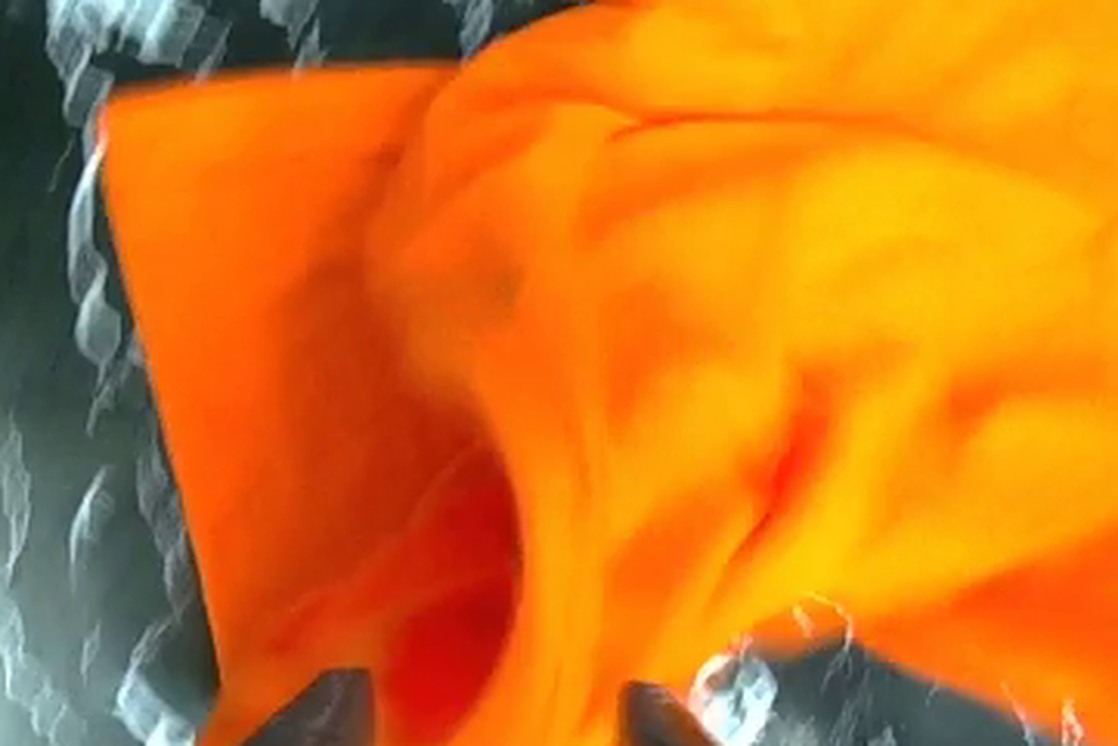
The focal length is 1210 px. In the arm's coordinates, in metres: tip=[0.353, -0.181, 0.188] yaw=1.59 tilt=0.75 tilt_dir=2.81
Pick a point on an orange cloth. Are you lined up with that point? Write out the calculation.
Orange cloth: pixel (955, 261)
Spot straight below the gripper: (304, 523)
Gap right in the image: about 0.176 m
Gap up in the image: about 0.068 m
Image right, in the arm's axes = (cos(yaw), sin(yaw)) = (cos(1.59), sin(1.59)) = (-0.019, 1.000)
Image up, in the arm's axes = (-sin(yaw), cos(yaw)) = (-1.000, -0.019)
Move = gap right * image right + gap up * image up = 0.176 * (-0.019, 1.000) + 0.068 * (-1.000, -0.019) = (-0.071, 0.175) m
Target = tip + move = (0.353, -0.181) + (-0.071, 0.175) = (0.282, -0.006) m
Length of the move = sqrt((-0.071)^2 + 0.175^2) = 0.189 m
Lined up (within 0.02 m)? 0.189 >= 0.02, so no
